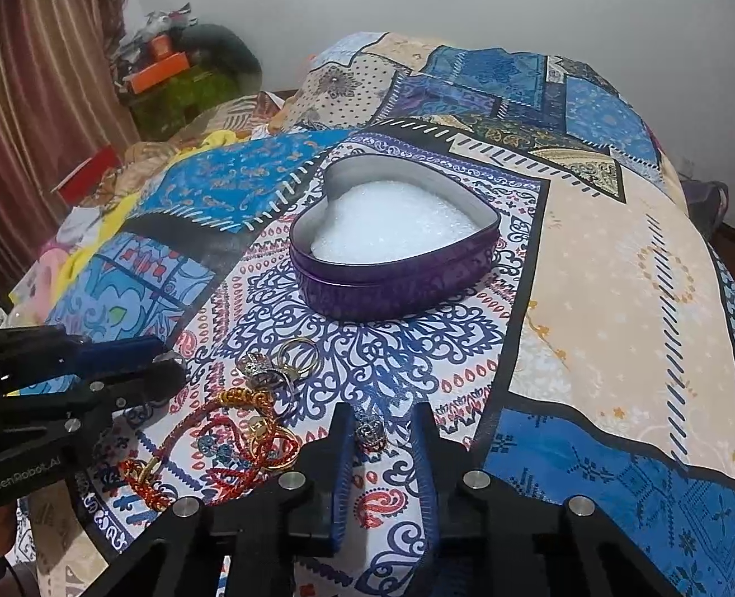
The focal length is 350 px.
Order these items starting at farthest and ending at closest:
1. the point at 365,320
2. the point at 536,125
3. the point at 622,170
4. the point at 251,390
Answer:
the point at 536,125, the point at 622,170, the point at 365,320, the point at 251,390

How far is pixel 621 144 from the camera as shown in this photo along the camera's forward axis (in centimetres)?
46.0

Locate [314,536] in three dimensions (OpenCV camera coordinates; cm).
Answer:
(-1.1, 4.9, 5.9)

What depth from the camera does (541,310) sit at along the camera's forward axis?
154 millimetres

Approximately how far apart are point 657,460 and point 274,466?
0.156m

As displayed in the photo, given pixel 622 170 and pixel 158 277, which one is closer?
pixel 158 277

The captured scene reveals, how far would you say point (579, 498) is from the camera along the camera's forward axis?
2.37 inches

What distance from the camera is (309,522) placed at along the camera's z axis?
0.206 feet

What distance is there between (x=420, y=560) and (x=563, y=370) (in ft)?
0.313

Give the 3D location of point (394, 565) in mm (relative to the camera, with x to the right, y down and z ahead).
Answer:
(7, 77, 78)

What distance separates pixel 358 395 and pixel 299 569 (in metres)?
0.069

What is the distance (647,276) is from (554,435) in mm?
157

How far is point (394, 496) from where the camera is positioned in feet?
0.321

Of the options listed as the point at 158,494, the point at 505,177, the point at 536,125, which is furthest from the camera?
the point at 536,125

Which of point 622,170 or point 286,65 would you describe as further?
point 286,65

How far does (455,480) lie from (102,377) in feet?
0.483

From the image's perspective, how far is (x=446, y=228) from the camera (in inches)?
6.74

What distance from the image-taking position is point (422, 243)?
6.34 inches

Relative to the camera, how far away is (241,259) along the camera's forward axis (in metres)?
0.210

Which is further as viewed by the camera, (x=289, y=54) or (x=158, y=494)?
(x=289, y=54)

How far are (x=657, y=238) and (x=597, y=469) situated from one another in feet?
0.709

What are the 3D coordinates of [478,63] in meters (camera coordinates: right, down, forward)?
(0.237, -0.526, 0.607)

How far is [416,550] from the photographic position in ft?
0.266
